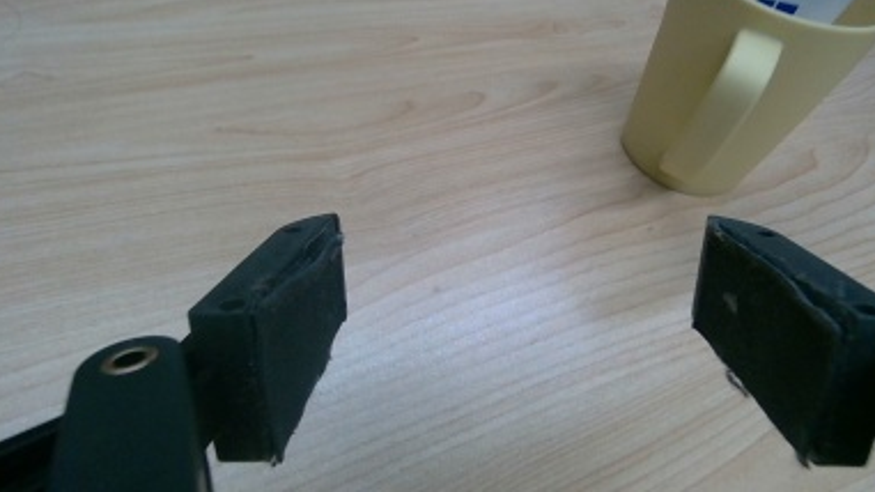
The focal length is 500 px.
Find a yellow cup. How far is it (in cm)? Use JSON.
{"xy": [747, 63], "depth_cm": 18.0}
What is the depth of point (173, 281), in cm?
18.6
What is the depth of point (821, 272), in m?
0.07
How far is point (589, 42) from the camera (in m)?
0.34
